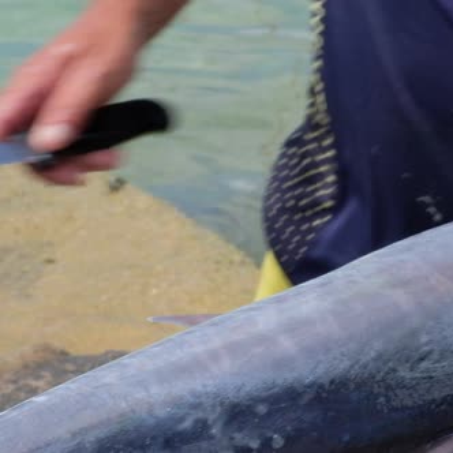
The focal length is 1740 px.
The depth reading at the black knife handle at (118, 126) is 126.9 centimetres.
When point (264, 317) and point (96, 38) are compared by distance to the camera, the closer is point (264, 317).
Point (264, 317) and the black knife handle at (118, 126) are 26.7 centimetres apart.
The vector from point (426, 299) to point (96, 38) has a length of 38.9 centimetres.
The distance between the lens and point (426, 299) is 108.1 centimetres.
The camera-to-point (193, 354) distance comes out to 104.4 centimetres.
